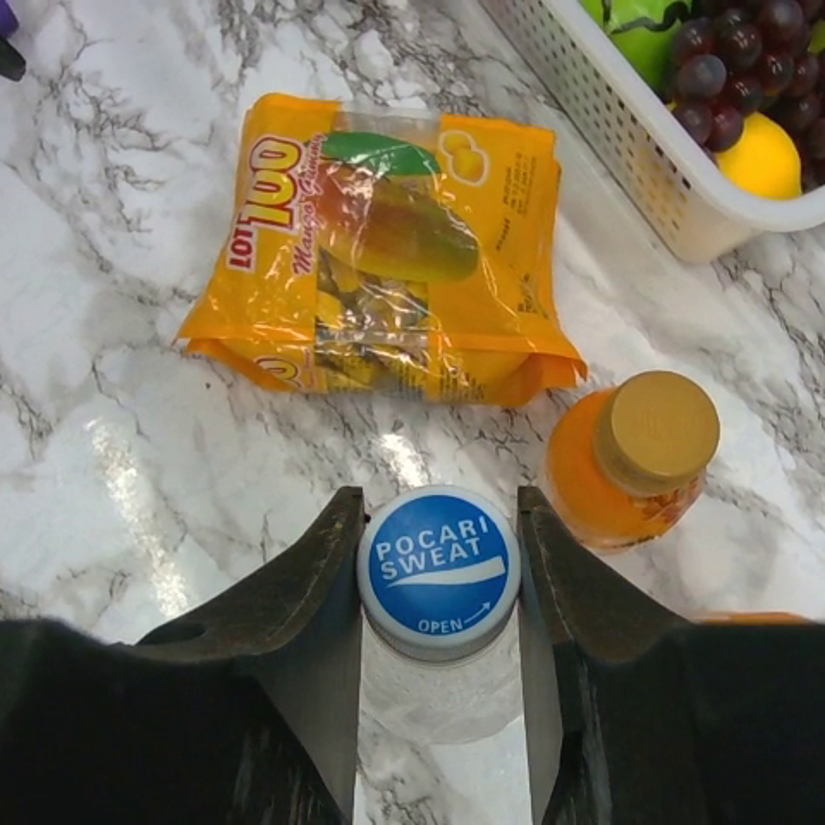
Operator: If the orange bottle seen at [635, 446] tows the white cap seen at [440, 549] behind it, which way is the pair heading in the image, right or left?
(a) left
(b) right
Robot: b
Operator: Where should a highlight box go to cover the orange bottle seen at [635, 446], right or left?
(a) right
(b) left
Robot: a
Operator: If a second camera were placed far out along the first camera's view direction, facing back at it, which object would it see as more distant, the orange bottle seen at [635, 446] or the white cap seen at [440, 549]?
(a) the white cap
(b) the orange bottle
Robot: a
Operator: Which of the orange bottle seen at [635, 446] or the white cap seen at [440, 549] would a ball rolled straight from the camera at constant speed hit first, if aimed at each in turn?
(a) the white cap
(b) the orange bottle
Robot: a
